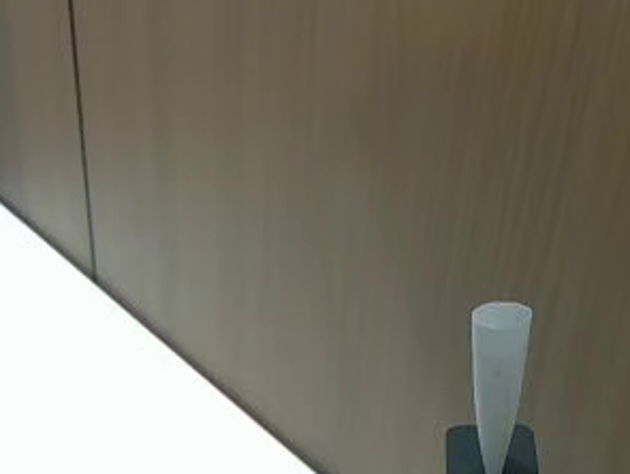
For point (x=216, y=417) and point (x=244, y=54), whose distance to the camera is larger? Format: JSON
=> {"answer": "point (x=216, y=417)"}
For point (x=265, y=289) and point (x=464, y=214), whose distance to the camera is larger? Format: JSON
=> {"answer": "point (x=265, y=289)"}
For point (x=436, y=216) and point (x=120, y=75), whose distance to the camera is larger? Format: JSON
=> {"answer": "point (x=120, y=75)"}
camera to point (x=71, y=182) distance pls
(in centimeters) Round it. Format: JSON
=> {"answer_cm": 74}
